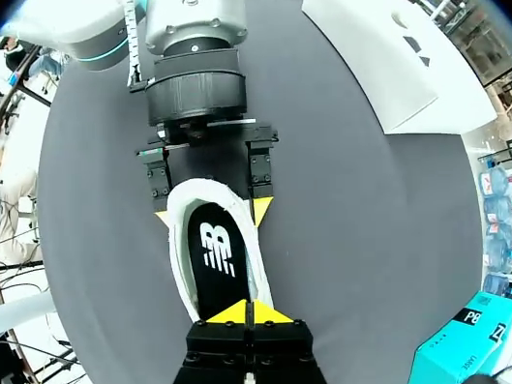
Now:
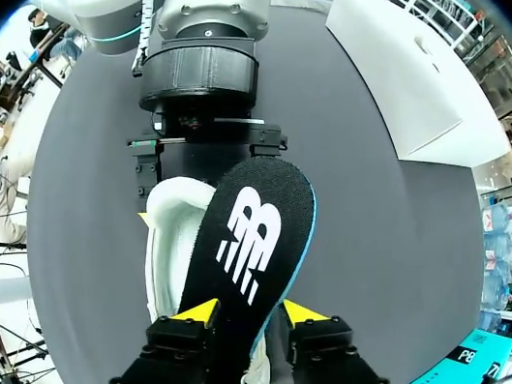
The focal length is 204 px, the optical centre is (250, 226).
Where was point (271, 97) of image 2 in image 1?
[258, 90]
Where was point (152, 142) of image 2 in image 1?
[159, 150]
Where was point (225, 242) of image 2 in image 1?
moved
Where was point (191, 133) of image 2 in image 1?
[194, 140]
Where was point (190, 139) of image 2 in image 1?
[193, 144]
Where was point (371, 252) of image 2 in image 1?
[366, 223]
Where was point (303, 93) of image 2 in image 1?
[287, 82]
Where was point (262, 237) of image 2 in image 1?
moved
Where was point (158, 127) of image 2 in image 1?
[161, 135]
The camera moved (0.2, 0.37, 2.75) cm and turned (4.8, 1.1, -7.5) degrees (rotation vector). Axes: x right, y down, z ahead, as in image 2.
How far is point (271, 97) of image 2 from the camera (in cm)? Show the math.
Match in image 1: (258, 90)
Lens distortion: too large to triangulate
Depth ≈ 23.9 cm
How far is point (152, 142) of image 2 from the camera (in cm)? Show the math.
Match in image 1: (159, 150)
Lens distortion: too large to triangulate
Depth ≈ 14.3 cm
